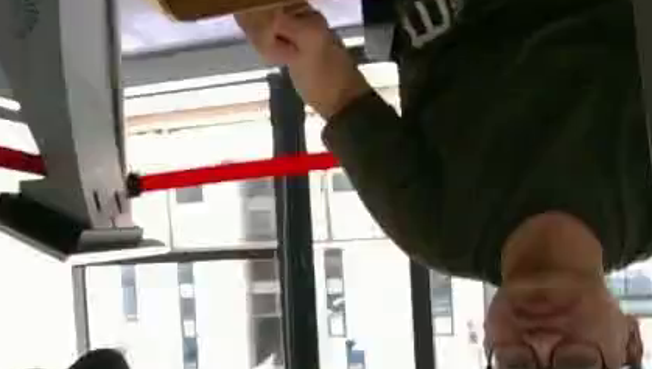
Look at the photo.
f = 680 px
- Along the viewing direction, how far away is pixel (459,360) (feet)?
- Roughly 10.9 ft
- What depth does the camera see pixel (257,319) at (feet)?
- Roughly 12.0 ft
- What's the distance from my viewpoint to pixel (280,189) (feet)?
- Roughly 11.6 ft
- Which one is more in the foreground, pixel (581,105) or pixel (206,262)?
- Pixel (581,105)
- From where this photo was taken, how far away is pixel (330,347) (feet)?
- Roughly 11.5 ft
